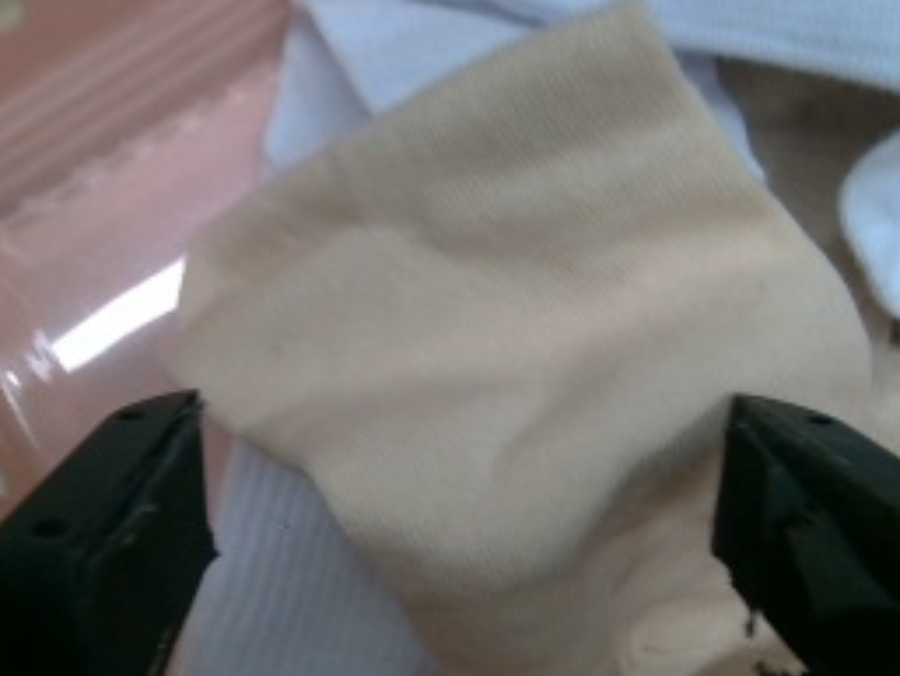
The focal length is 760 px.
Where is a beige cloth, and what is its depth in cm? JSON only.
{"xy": [492, 306], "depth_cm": 11.1}
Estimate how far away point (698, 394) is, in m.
0.102
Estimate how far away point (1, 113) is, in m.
0.158
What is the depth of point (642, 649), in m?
0.124
